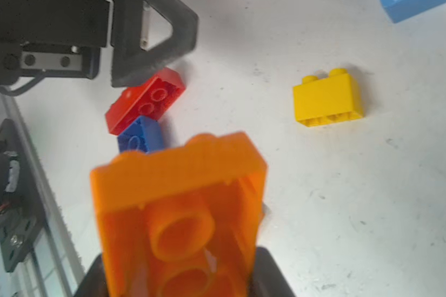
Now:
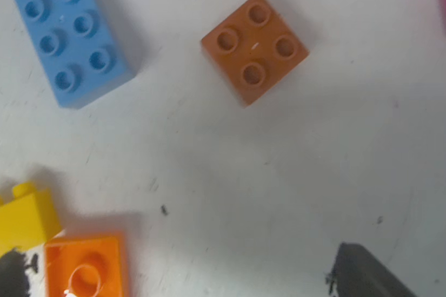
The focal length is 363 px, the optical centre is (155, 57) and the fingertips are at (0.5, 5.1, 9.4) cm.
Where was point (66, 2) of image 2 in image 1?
out of view
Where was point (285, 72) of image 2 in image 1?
out of view
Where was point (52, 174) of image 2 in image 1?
[361, 73]
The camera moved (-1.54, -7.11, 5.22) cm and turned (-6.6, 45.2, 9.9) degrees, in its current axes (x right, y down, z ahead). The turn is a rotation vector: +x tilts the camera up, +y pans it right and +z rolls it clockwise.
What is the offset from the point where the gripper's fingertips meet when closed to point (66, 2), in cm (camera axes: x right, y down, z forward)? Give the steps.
In image 1: out of view, so can't triangulate
Estimated depth ≈ 15.5 cm
Right of the camera = (x - centre x) × depth / focal length = (66 - 155) × 15.5 / 363 = -3.8 cm
Down from the camera = (y - centre y) × depth / focal length = (2 - 57) × 15.5 / 363 = -2.3 cm
From the fingertips = (right, down, depth) - fingertips = (-3.8, -2.3, 15.5) - (0.5, 5.1, 9.4) = (-4.3, -7.4, 6.1) cm
If I closed now, would that point be between the fingertips? no
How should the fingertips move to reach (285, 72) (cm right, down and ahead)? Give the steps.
In image 1: out of view, so can't triangulate
Estimated depth ≈ 14.4 cm
Right of the camera = (x - centre x) × depth / focal length = (285 - 155) × 14.4 / 363 = 5.2 cm
Down from the camera = (y - centre y) × depth / focal length = (72 - 57) × 14.4 / 363 = 0.6 cm
From the fingertips = (right, down, depth) - fingertips = (5.2, 0.6, 14.4) - (0.5, 5.1, 9.4) = (4.7, -4.5, 5.0) cm
If I closed now, would that point be between the fingertips? no
